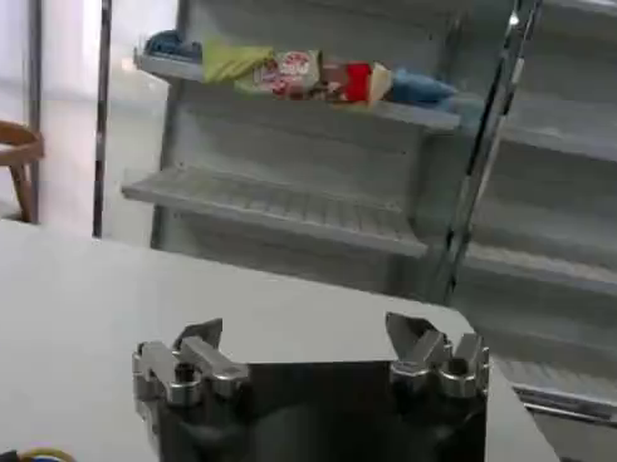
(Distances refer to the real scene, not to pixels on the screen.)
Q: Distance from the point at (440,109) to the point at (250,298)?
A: ~85.3 cm
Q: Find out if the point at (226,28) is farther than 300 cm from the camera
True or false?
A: false
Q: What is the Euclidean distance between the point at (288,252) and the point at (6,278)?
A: ~111.2 cm
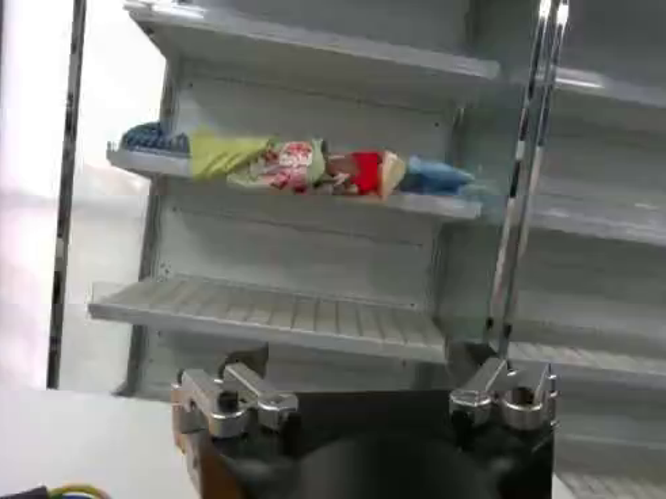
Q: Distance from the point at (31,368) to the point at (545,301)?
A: ~186.7 cm
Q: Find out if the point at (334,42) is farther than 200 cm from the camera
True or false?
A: false
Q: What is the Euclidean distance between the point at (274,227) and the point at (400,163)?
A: ~52.7 cm
